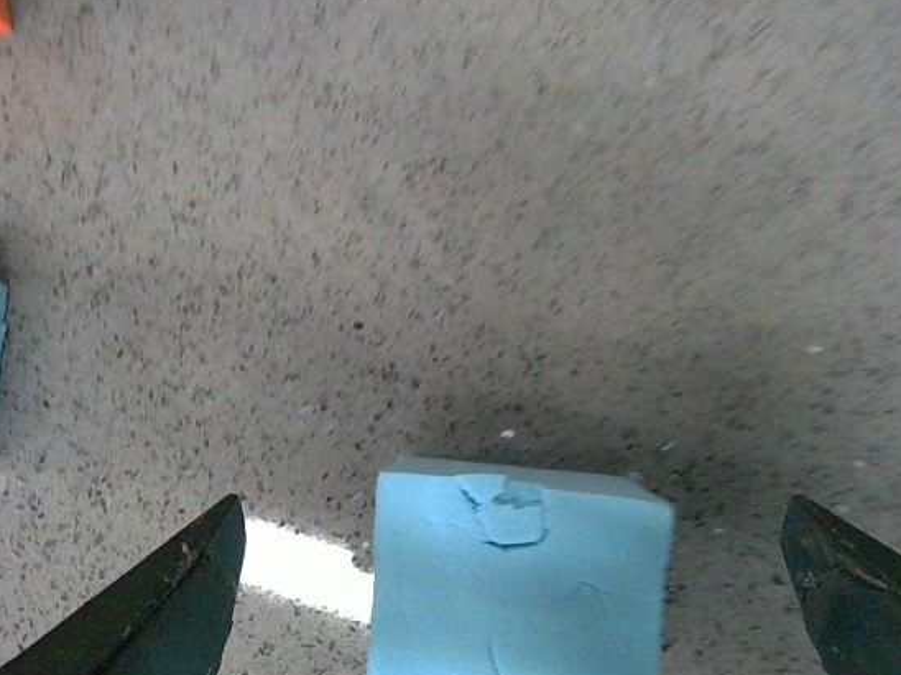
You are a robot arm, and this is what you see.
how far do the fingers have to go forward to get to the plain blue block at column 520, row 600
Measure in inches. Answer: 0.3 inches
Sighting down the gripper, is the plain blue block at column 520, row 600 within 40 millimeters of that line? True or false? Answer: True
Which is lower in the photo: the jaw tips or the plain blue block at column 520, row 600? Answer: The plain blue block at column 520, row 600
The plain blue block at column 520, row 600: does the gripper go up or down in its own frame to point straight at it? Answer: Down
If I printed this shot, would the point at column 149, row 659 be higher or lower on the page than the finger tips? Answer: Lower
